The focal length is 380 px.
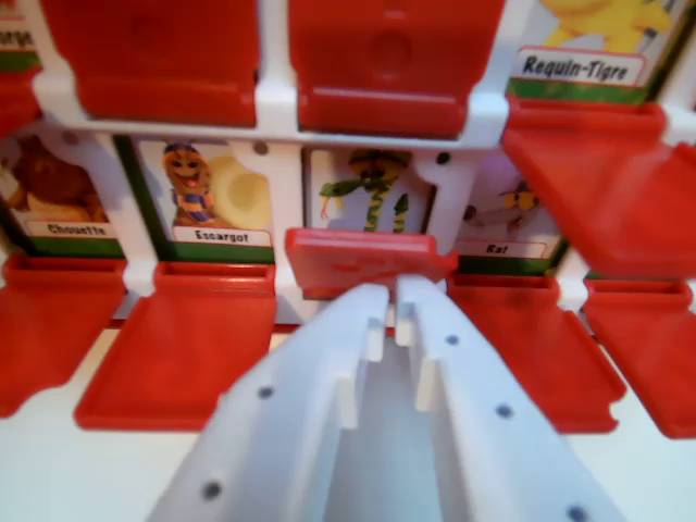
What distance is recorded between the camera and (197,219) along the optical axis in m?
0.080

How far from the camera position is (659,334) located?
0.078 meters

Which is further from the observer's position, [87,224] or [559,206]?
[87,224]

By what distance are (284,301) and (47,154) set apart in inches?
2.07

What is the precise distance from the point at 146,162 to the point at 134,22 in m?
0.028

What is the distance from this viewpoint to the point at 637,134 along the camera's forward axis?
0.189 feet

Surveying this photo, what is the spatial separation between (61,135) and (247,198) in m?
0.031

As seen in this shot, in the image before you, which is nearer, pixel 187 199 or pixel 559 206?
pixel 559 206

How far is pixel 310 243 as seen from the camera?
2.56 inches

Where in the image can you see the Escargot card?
(206,196)

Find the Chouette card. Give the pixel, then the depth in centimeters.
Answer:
(54, 196), 7.6 centimeters

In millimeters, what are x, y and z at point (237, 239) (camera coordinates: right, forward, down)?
(-25, 84, -2)

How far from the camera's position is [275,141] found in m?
0.060

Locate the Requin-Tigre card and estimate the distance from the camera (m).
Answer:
(582, 54), 0.057 m

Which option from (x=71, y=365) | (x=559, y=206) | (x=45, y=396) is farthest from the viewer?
(x=45, y=396)

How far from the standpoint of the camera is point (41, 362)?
62mm

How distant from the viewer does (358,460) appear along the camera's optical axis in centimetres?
9.9

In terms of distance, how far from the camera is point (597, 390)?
6.4cm

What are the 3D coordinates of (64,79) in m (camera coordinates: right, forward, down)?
(-0.041, 0.053, -0.024)

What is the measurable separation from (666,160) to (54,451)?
0.143m

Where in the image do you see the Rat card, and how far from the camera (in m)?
(506, 218), 0.080 m
